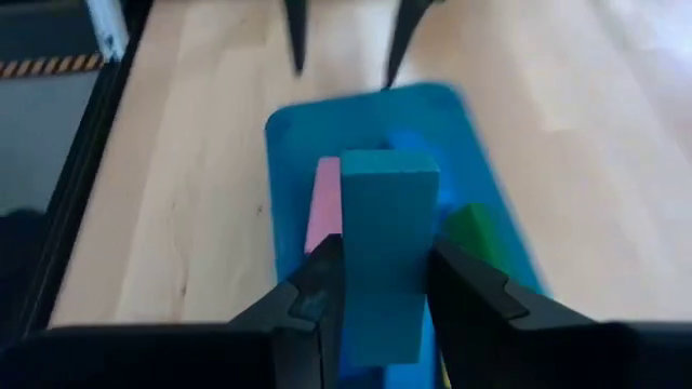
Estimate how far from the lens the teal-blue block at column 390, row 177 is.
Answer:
8.2 centimetres
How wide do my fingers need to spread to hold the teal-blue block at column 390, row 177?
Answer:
2.1 centimetres
